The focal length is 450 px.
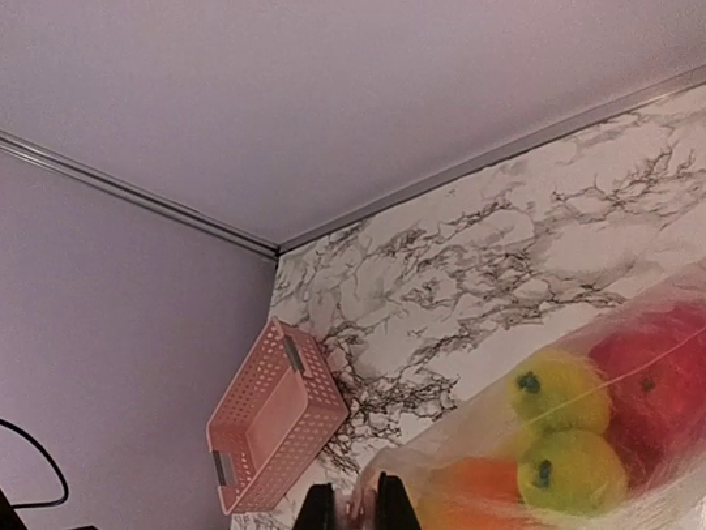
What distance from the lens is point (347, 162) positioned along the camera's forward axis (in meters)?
0.689

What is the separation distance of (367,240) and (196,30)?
422 millimetres

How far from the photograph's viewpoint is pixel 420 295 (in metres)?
0.600

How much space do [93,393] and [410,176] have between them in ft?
2.316

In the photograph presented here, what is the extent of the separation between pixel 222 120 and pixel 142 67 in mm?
148

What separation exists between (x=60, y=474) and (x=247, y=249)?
0.646 metres

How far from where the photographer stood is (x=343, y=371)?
67.1cm

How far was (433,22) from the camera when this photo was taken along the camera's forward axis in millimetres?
418

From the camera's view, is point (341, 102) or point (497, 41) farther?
point (341, 102)

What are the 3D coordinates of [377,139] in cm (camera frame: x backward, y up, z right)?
(-62.4, 17.9, 3.6)

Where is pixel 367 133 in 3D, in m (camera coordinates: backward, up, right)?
(-0.616, 0.184, 0.021)

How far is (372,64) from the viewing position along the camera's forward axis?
1.614 feet

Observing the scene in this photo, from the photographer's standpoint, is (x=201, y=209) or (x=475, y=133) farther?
(x=201, y=209)

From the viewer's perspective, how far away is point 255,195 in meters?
0.838

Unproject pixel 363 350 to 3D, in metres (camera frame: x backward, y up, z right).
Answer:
(-0.653, -0.125, 0.016)

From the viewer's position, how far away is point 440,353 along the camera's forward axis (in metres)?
0.535

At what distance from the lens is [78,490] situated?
673mm

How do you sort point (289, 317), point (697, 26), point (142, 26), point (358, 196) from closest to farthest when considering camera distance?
point (697, 26) → point (142, 26) → point (358, 196) → point (289, 317)

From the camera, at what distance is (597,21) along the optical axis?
0.364 m

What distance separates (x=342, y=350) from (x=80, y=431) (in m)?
0.535

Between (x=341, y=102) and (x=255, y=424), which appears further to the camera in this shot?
(x=255, y=424)

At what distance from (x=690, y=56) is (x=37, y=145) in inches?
42.58

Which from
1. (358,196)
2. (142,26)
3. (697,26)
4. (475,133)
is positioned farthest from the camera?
(358,196)
